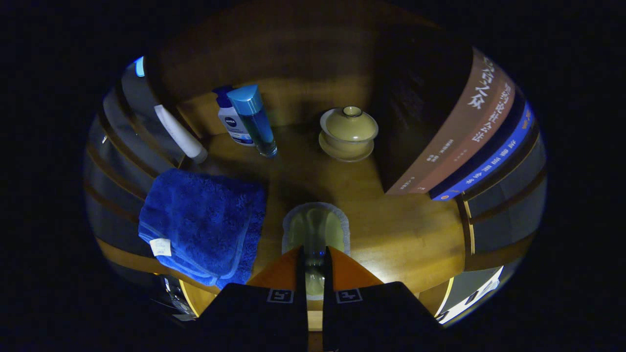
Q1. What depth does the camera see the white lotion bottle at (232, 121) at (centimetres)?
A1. 20.7 centimetres.

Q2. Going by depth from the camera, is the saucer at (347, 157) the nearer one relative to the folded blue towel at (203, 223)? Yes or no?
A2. no

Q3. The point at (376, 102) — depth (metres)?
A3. Its depth is about 0.223 metres.

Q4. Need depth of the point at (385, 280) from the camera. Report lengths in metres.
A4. Looks like 0.159 metres.

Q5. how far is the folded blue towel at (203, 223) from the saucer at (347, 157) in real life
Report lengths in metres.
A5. About 0.218 metres.

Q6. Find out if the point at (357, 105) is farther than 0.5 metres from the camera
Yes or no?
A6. no

